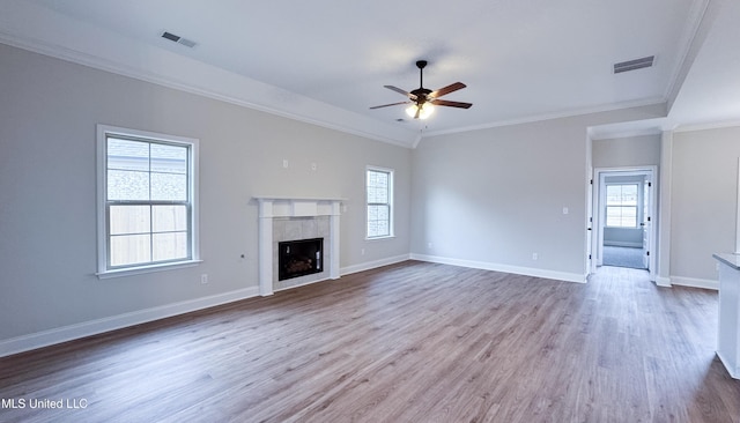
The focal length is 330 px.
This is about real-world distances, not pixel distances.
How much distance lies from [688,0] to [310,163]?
4690mm

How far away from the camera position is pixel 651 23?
2920 millimetres

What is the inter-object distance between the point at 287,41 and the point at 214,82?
52.8 inches

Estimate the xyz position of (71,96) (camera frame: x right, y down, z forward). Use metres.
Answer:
(-2.90, -1.12, 3.20)

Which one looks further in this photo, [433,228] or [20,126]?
[433,228]

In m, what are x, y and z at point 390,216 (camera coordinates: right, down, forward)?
(0.45, 0.12, 7.39)

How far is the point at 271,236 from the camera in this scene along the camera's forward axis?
16.1ft

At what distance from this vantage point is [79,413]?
2131 mm

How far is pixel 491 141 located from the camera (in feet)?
21.8

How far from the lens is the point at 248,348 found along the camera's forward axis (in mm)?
3080

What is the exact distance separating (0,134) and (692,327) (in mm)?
7089

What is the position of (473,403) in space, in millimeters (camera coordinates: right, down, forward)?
(710, 1320, 2266)

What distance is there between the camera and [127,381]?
2.49m

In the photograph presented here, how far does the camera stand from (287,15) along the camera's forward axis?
2939 mm

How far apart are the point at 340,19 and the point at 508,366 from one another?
337cm

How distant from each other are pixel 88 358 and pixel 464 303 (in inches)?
161

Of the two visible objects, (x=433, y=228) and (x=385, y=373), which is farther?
(x=433, y=228)

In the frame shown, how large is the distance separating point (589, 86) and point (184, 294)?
593 centimetres

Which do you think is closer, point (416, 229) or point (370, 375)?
point (370, 375)

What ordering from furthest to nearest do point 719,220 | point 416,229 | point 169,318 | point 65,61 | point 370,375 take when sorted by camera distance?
point 416,229 > point 719,220 > point 169,318 > point 65,61 > point 370,375

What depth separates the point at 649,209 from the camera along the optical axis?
20.7 feet

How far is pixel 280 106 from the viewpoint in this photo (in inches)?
196

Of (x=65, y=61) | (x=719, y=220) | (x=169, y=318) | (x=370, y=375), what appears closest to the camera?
(x=370, y=375)
